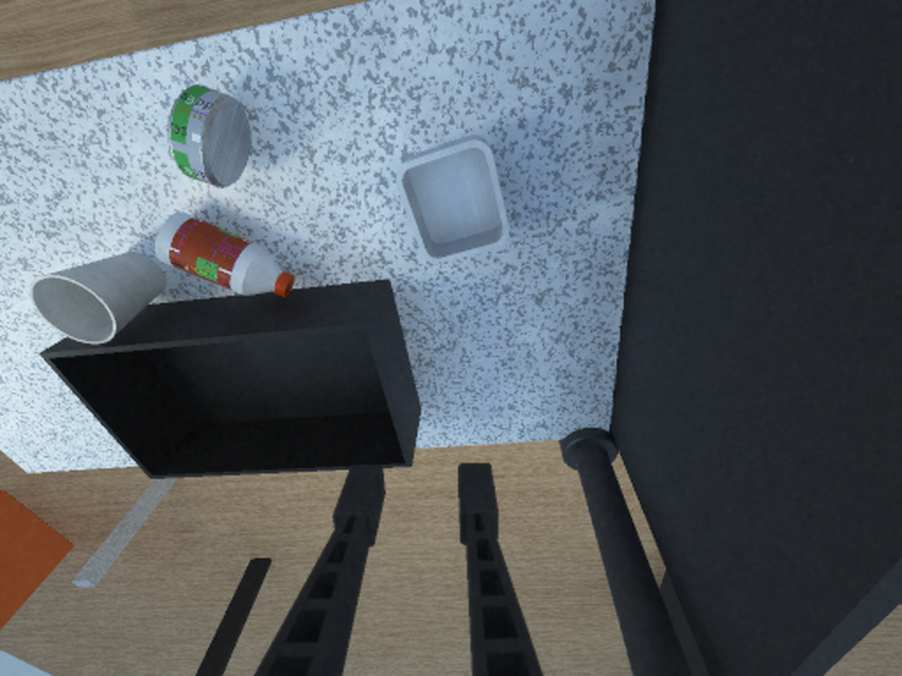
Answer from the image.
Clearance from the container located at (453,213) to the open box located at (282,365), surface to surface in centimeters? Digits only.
7.3
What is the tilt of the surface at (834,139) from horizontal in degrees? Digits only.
90
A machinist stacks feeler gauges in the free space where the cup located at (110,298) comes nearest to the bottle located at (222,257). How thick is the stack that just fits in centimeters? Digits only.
4.9
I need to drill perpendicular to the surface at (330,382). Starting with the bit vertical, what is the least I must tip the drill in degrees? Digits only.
0
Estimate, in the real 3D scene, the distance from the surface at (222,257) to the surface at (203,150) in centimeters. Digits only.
12.0
